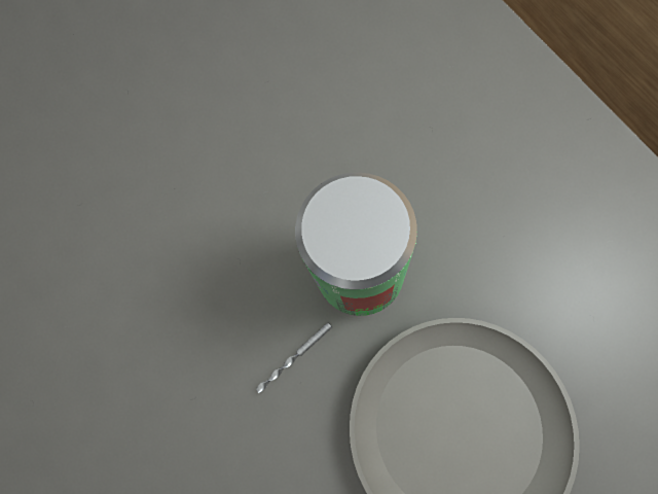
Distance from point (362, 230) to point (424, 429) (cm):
16.7
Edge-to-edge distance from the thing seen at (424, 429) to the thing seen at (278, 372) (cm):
4.0
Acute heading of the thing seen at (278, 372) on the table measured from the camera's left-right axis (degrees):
42
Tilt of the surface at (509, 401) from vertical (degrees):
90
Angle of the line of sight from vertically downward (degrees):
15
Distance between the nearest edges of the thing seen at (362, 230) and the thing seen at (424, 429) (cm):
2.2
